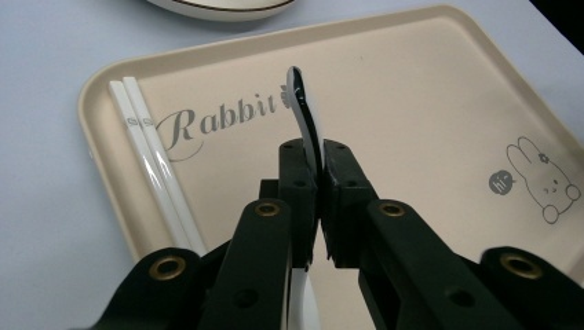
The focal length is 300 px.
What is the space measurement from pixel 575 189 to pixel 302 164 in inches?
12.59

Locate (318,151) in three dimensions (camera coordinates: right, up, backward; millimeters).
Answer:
(8, 4, -94)

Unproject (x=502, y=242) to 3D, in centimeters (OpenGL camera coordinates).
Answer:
(16.1, -5.9, -22.7)

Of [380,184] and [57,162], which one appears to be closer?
[57,162]

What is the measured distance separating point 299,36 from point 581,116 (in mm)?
341

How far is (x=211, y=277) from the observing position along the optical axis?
68 mm

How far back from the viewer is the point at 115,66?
172mm

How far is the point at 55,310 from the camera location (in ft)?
0.432

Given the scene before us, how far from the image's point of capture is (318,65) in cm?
23.9

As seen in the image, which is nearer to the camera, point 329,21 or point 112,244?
point 112,244

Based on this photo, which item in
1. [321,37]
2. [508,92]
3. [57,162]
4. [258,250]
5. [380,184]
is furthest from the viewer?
[508,92]

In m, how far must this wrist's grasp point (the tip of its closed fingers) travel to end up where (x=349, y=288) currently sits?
0.099

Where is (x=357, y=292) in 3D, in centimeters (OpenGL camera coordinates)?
(3.9, -7.5, -17.7)

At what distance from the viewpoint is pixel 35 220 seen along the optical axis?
0.143 metres

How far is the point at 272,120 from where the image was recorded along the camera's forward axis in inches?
8.05

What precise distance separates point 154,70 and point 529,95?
351 millimetres

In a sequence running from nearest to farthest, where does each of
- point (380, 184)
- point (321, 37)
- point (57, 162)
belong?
point (57, 162), point (380, 184), point (321, 37)

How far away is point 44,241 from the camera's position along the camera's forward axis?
0.461 feet

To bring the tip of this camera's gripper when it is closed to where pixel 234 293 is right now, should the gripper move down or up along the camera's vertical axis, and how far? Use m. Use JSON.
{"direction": "down", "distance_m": 0.020}

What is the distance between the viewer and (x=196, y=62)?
0.656 ft

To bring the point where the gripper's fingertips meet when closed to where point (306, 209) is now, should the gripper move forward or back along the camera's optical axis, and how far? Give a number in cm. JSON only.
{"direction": "back", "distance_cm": 2.9}

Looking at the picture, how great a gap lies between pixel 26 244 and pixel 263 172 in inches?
4.77

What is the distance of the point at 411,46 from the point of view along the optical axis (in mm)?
289

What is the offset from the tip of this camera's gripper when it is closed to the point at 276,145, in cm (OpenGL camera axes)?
(-2.0, 1.5, -8.7)

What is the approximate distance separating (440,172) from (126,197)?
21.9cm

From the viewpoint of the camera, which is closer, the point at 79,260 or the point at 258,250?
the point at 258,250

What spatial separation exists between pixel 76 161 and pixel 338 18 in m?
0.237
